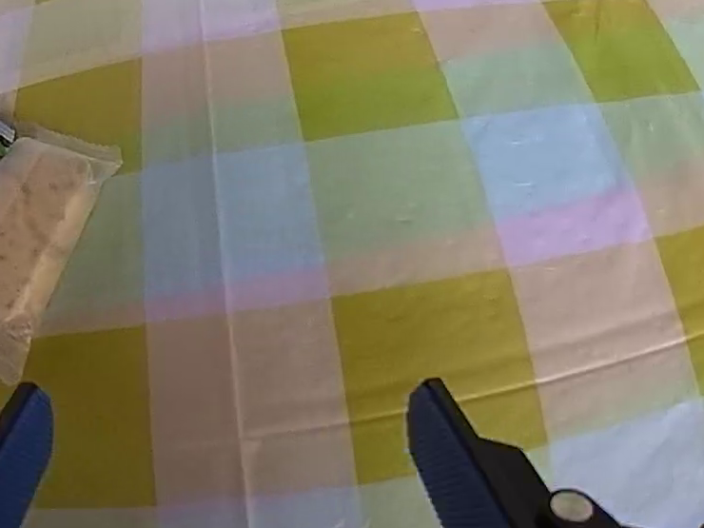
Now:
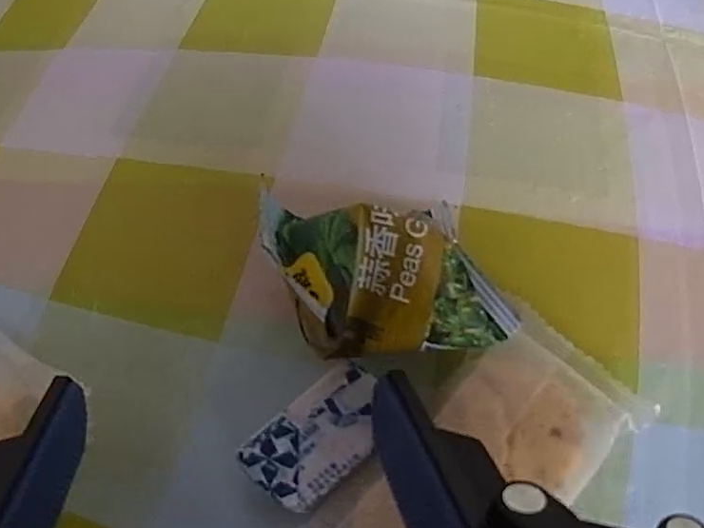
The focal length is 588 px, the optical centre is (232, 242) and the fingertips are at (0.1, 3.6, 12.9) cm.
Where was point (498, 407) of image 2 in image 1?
[13, 183]
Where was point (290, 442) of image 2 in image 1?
out of view
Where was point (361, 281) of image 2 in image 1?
out of view
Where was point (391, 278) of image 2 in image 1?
out of view
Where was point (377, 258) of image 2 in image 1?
out of view
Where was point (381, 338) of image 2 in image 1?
out of view
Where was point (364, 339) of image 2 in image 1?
out of view
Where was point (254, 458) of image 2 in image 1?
out of view
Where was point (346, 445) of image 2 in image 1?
out of view
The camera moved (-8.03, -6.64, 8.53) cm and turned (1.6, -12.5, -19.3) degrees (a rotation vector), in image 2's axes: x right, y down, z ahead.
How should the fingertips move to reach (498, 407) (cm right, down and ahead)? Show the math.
In image 1: (13, 183)
Lens distortion: too large to triangulate
Estimated depth: about 11.3 cm
Right of the camera: about 5.7 cm
Down from the camera: about 3.5 cm
From the fingertips = (right, down, depth) - fingertips = (5.7, 3.5, 11.3) - (0.1, 3.6, 12.9) = (5.6, -0.1, -1.6) cm
If I closed now, would that point be between the fingertips? no
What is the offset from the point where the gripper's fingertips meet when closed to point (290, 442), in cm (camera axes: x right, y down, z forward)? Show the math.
In image 1: out of view, so can't triangulate
Estimated depth: about 12.4 cm
Right of the camera: about 1.3 cm
Down from the camera: about 4.4 cm
From the fingertips = (right, down, depth) - fingertips = (1.3, 4.4, 12.4) - (0.1, 3.6, 12.9) = (1.2, 0.8, -0.5) cm
If I closed now, would that point be between the fingertips? yes
